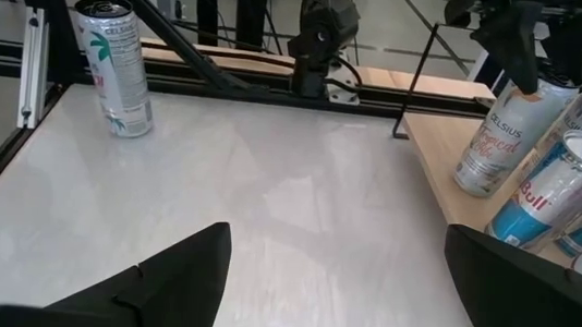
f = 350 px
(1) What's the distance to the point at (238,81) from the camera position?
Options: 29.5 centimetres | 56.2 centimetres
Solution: 56.2 centimetres
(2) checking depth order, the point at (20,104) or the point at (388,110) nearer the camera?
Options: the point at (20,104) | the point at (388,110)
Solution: the point at (20,104)
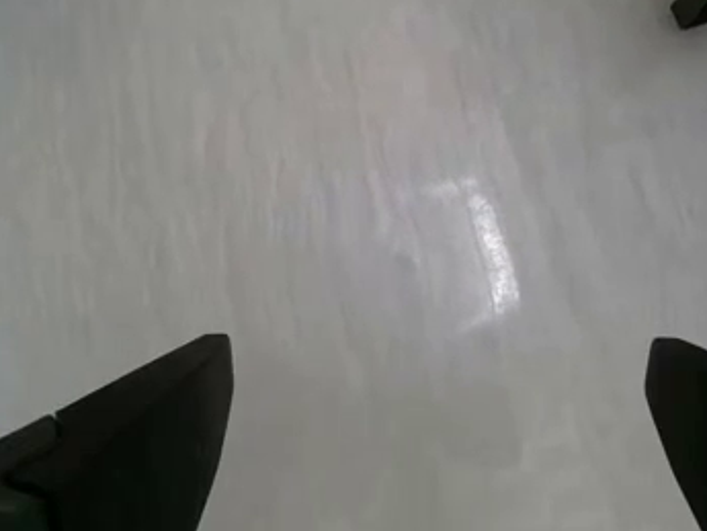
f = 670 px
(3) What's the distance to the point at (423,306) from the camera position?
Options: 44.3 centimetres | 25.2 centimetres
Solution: 25.2 centimetres
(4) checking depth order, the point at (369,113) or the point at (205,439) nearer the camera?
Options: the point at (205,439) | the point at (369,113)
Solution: the point at (205,439)
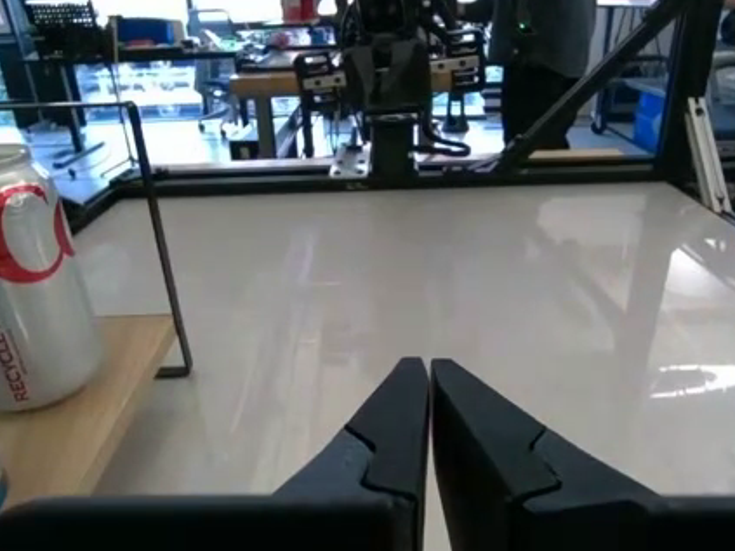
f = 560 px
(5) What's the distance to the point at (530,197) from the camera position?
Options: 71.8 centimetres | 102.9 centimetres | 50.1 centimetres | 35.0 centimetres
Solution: 71.8 centimetres
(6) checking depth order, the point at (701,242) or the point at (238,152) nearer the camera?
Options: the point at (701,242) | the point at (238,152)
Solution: the point at (701,242)
